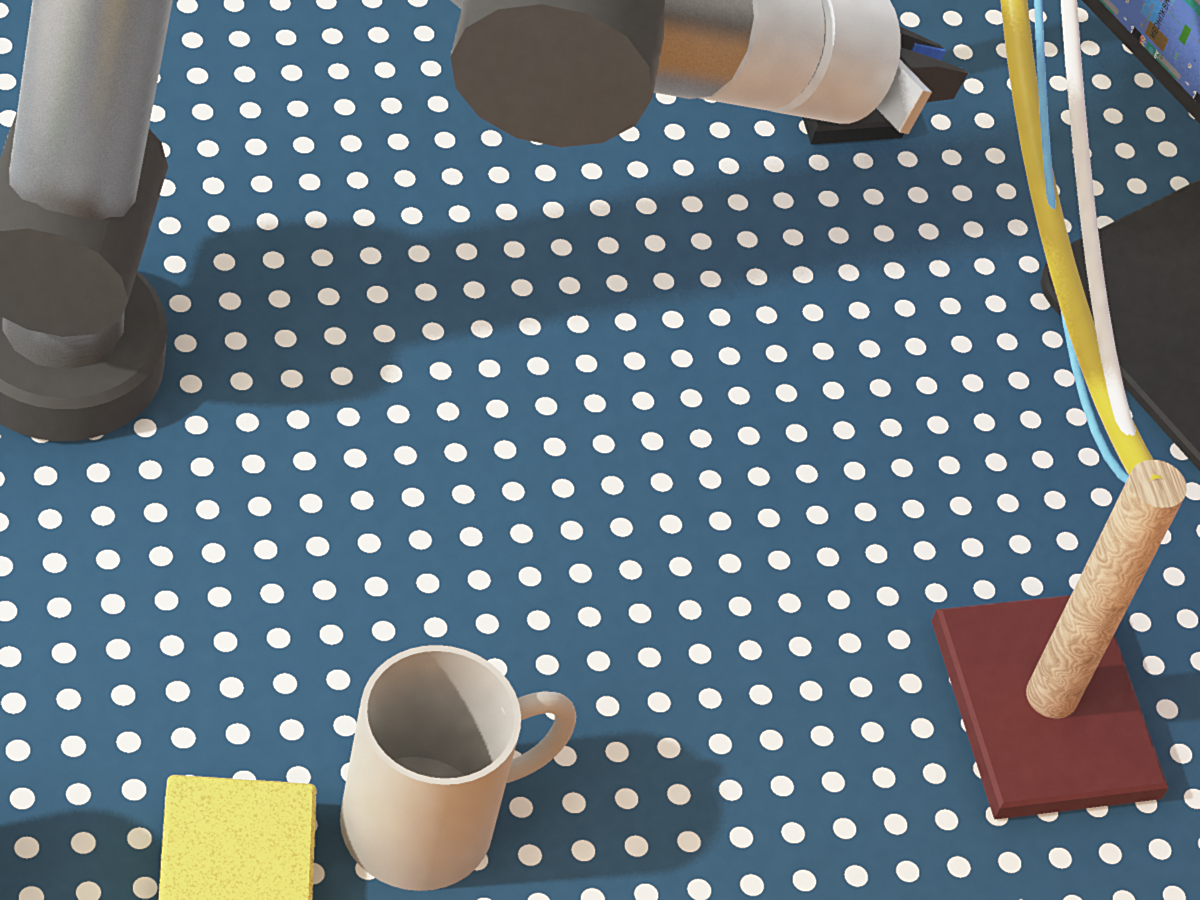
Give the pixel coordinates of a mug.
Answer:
(438,737)

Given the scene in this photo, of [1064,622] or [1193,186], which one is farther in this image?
[1193,186]

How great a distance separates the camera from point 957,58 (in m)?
1.930

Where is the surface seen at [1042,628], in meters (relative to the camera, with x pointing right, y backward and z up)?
(0.221, -1.691, -0.089)

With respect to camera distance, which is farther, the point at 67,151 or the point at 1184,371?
the point at 1184,371

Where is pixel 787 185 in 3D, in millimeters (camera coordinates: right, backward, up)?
(103, -1854, 145)

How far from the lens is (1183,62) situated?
1783 millimetres

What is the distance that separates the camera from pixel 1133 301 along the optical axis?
1831 millimetres

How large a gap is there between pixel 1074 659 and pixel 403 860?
0.336m

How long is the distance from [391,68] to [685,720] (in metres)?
0.432

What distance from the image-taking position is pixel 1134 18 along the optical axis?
1.802m

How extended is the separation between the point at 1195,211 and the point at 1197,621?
267 mm

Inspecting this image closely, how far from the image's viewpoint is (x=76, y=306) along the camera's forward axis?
5.257 ft

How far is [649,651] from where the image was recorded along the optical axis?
1.665m

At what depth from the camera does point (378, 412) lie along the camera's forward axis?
1724mm

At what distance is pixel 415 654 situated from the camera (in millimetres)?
1527

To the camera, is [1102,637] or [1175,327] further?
[1175,327]

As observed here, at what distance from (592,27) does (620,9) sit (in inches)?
0.56
